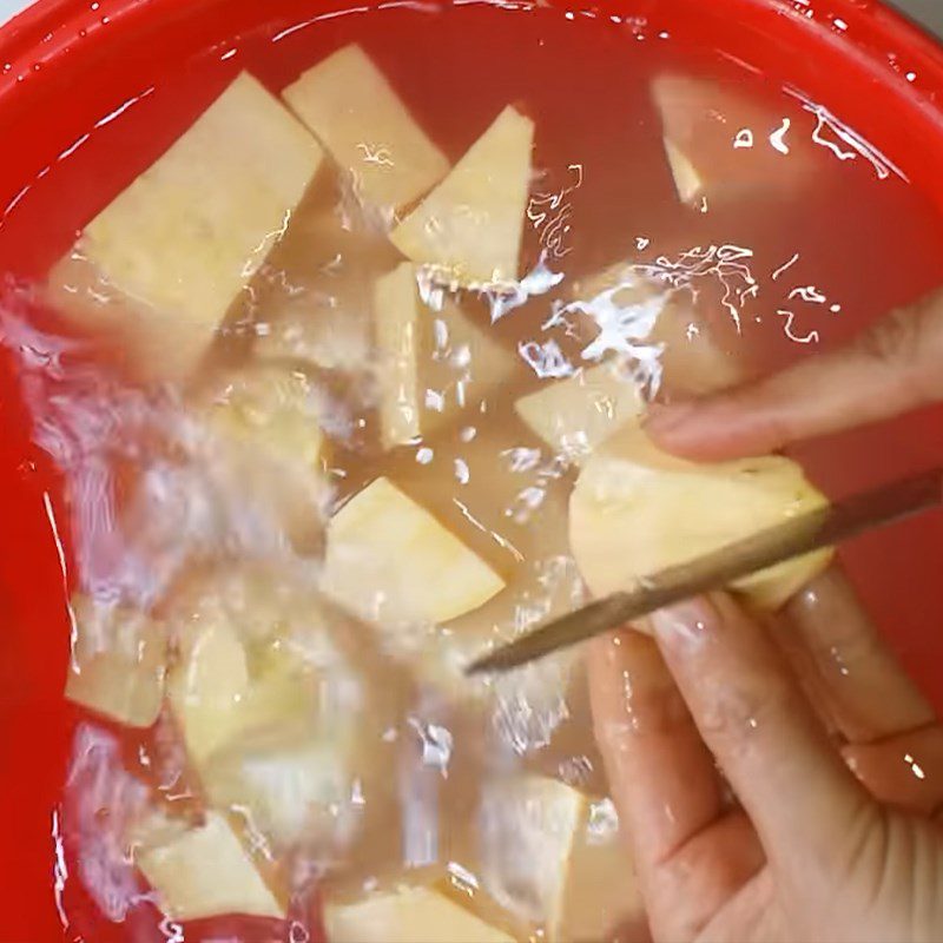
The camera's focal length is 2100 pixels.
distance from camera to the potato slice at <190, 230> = 0.49m
